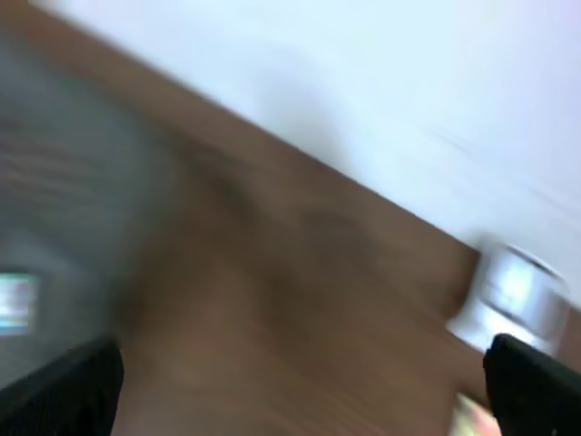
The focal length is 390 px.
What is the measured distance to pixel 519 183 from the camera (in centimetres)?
47.0

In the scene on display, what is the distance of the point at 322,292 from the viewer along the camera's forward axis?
495 mm

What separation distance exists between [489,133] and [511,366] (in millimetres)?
425

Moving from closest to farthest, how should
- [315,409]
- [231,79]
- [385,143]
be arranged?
[315,409]
[385,143]
[231,79]

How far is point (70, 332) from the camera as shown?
38.0cm

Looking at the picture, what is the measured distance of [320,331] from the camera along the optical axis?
470mm

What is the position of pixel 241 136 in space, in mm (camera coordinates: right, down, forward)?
(-72, -121, 586)

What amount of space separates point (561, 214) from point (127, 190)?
1.784 feet

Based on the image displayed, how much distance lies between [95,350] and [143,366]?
14.15 inches

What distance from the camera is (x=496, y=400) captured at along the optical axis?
0.278 ft

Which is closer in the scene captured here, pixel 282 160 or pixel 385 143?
pixel 385 143

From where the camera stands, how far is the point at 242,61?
0.526m

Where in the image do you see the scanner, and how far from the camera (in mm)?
(512,297), 474 mm

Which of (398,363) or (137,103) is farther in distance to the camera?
(137,103)

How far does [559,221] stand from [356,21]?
1.153 ft

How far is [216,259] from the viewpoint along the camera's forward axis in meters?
0.483

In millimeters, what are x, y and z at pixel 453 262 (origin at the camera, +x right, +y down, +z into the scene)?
(238, 65, 568)

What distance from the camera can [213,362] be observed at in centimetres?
42.7
